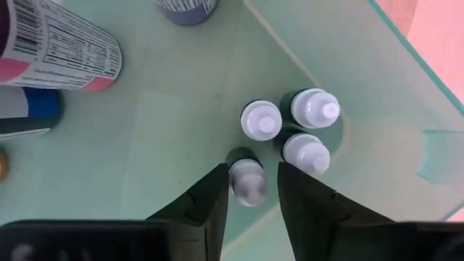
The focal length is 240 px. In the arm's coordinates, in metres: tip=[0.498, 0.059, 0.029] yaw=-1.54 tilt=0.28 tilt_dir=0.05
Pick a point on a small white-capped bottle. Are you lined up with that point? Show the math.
Small white-capped bottle: at (247, 180)
Going straight down, the gripper lands at: (255, 173)
Error right in the image: about -0.004 m
Error up in the image: about 0.000 m
Image right, in the arm's axes = (cos(yaw), sin(yaw)) = (cos(-1.54), sin(-1.54)) = (0.031, -1.000)
Image up, in the arm's axes = (-sin(yaw), cos(yaw)) = (1.000, 0.031)
Move = error right * image right + error up * image up = -0.004 * (0.031, -1.000) + 0.000 * (1.000, 0.031) = (0.000, 0.004) m
New position = tip + move = (0.498, 0.059) + (0.000, 0.004) = (0.498, 0.063) m
Length of the move = sqrt(0.000^2 + 0.004^2) = 0.004 m
Lined up (within 0.02 m)? 0.004 < 0.02, so yes
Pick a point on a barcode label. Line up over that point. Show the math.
Barcode label: at (27, 27)
Going straight down, the gripper lands at: (255, 173)
Error right in the image: about -0.071 m
Error up in the image: about 0.053 m
Image right, in the arm's axes = (cos(yaw), sin(yaw)) = (cos(-1.54), sin(-1.54)) = (0.031, -1.000)
Image up, in the arm's axes = (-sin(yaw), cos(yaw)) = (1.000, 0.031)
Move = error right * image right + error up * image up = -0.071 * (0.031, -1.000) + 0.053 * (1.000, 0.031) = (0.051, 0.073) m
New position = tip + move = (0.498, 0.059) + (0.051, 0.073) = (0.549, 0.132) m
Length of the move = sqrt(0.051^2 + 0.073^2) = 0.089 m
Lined up already (within 0.02 m)? 0.089 >= 0.02, so no
